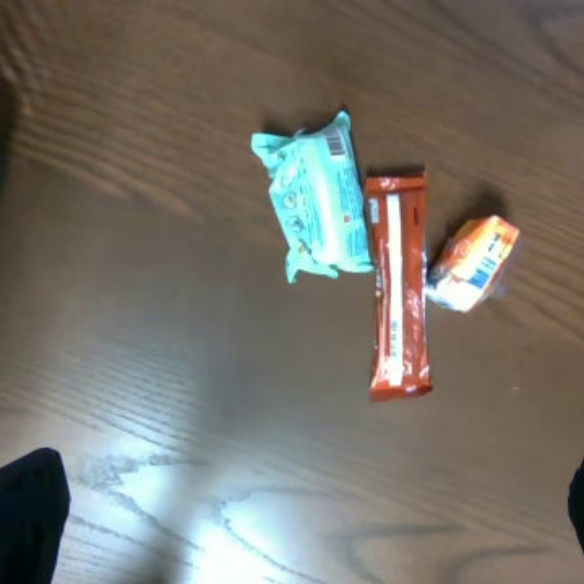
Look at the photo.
Where does the teal packet near (307, 159) sit laterally compared with the fingertips?
=> From here, 0.007 m to the left.
How far back from the lens is the small orange packet near (395, 193)?
=> 0.412 m.
Still short of the teal packet near (307, 159) after the jaws advance 0.53 m straight ahead? True or false?
=> false
How far do the fingertips need to slide left or right to match up with the small orange packet near (395, 193)?
=> Roughly 0.061 m to the right.
